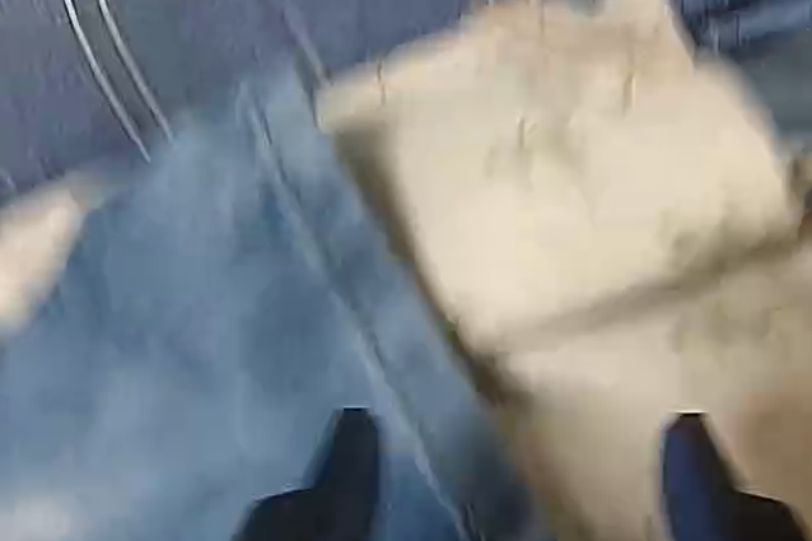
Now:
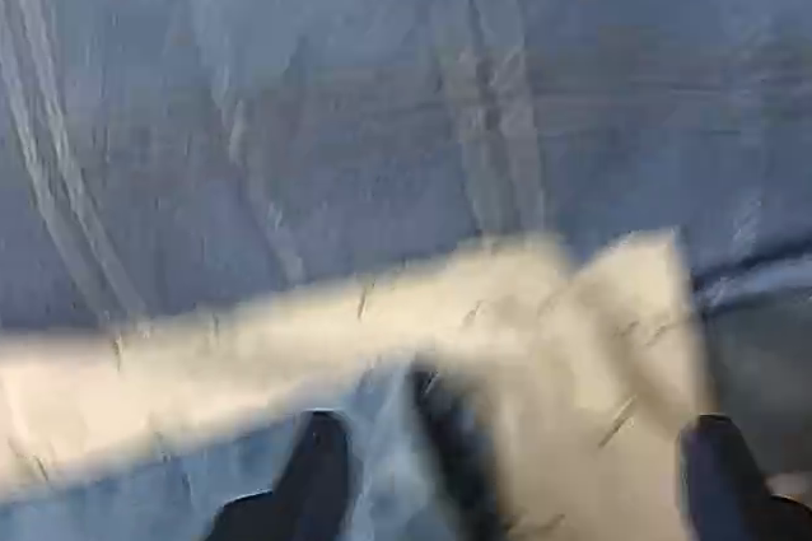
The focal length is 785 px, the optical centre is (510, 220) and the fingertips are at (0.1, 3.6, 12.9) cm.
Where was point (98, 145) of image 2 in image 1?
out of view
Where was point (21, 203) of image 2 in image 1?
[59, 45]
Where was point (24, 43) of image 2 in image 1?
out of view
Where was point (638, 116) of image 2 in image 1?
out of view
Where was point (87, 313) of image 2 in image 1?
[125, 137]
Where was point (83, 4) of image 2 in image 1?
out of view
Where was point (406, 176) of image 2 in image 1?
out of view
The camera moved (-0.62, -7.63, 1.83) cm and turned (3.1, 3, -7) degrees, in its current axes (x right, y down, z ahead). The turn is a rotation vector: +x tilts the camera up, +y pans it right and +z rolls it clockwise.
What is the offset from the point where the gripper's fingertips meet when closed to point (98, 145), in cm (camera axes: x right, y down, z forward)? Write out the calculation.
Match in image 1: out of view, so can't triangulate
Depth ≈ 25.7 cm
Right of the camera ≈ -15.0 cm
Down from the camera ≈ -2.7 cm
From the fingertips = (right, down, depth) − fingertips = (-15.0, -2.7, 25.7) − (0.1, 3.6, 12.9) = (-15.1, -6.3, 12.8) cm
Would the fingertips close on that exact spot? no
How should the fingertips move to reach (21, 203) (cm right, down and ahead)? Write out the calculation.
Match in image 1: (59, 45)
Lens distortion: too large to triangulate
Depth ≈ 26.4 cm
Right of the camera ≈ -19.2 cm
Down from the camera ≈ -0.7 cm
From the fingertips = (right, down, depth) − fingertips = (-19.2, -0.7, 26.4) − (0.1, 3.6, 12.9) = (-19.3, -4.3, 13.5) cm
Would the fingertips close on that exact spot? no
